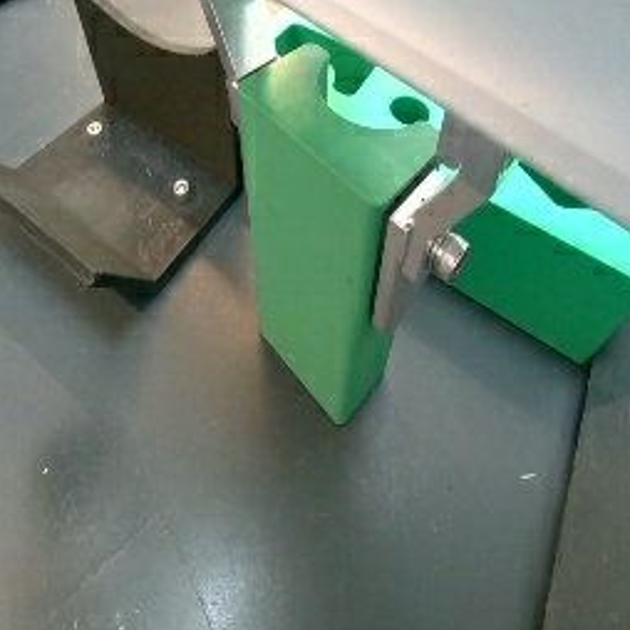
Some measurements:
Pixel (x=147, y=281) and pixel (x=395, y=264): which is further from the camera? Answer: pixel (x=147, y=281)
How much distance separates the camera from pixel (x=117, y=192)? Use cm. Answer: 23 centimetres
depth of pixel (x=122, y=474)
Use cm. Answer: 16 centimetres
How far off is pixel (x=623, y=368) from whoever took this picture? Use cm. Answer: 18 centimetres
What's the distance from my viewpoint to pixel (x=522, y=192)? Use cm. Answer: 18 centimetres
Say the depth of pixel (x=489, y=613). Use cm. Answer: 15 centimetres
So how far is pixel (x=117, y=192) from pixel (x=147, y=281)? Use cm. Answer: 6 centimetres
